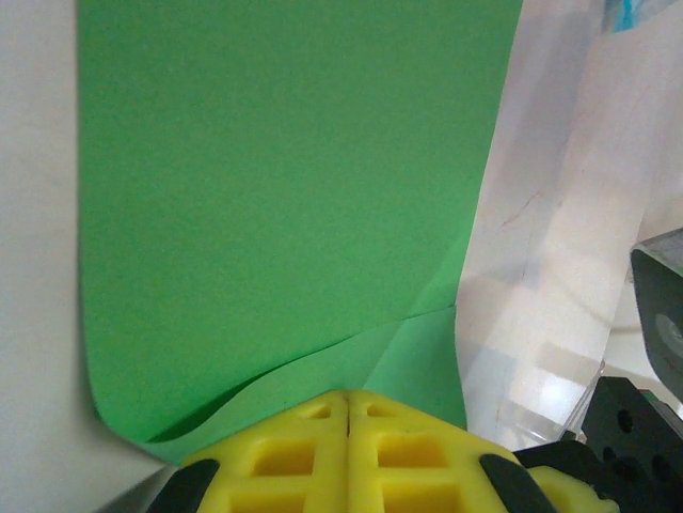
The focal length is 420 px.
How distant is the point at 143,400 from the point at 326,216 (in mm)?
43

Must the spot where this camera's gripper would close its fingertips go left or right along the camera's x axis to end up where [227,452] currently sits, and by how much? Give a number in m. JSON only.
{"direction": "left", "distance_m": 0.019}

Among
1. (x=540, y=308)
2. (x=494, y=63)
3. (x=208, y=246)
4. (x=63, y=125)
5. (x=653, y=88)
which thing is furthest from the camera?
(x=653, y=88)

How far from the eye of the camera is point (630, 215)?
0.412 m

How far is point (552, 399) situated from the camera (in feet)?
1.059

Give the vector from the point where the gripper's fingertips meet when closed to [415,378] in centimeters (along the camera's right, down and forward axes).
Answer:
(1.8, -0.1, 2.1)

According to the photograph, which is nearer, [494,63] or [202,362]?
[202,362]

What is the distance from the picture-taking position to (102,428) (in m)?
0.055

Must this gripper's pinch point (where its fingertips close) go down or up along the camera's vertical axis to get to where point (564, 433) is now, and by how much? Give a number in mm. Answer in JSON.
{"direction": "down", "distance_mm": 151}

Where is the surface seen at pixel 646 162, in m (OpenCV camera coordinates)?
(0.302, -0.092, 0.413)

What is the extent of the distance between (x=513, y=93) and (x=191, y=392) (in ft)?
0.397

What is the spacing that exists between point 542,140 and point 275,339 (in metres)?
0.133

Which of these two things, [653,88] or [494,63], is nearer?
[494,63]

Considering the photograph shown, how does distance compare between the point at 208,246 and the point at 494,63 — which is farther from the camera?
the point at 494,63

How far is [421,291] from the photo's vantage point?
11.0cm

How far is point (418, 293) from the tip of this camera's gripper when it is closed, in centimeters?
3.5

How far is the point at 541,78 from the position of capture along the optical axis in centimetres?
14.2

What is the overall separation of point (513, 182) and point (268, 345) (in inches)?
4.27

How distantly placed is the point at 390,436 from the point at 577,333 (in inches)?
12.99

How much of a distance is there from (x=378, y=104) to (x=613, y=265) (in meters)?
0.418

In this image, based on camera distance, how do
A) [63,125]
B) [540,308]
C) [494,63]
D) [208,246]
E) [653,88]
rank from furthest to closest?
[653,88] → [540,308] → [494,63] → [208,246] → [63,125]

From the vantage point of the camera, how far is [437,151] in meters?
0.101

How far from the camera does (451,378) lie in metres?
0.128

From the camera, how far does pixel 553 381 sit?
1.009ft

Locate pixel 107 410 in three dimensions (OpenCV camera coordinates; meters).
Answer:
(-0.032, 0.021, 0.056)

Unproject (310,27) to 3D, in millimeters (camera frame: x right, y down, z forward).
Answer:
(-5, -35, 63)

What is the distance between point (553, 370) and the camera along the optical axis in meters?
0.296
